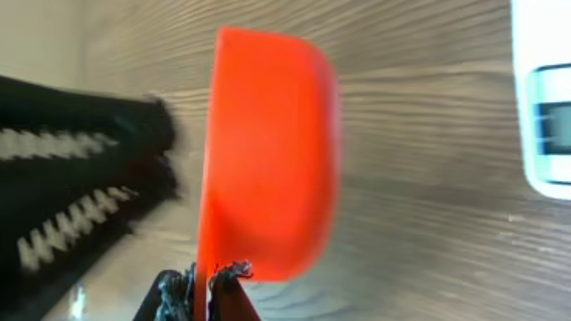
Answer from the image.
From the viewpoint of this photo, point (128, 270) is 67 cm away.
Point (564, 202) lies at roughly 27 cm from the camera.
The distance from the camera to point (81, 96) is 14 cm.
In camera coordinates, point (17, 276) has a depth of 13 cm.
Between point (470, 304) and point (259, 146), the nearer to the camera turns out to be point (259, 146).
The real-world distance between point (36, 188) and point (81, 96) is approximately 4 cm.
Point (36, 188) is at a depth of 11 cm.
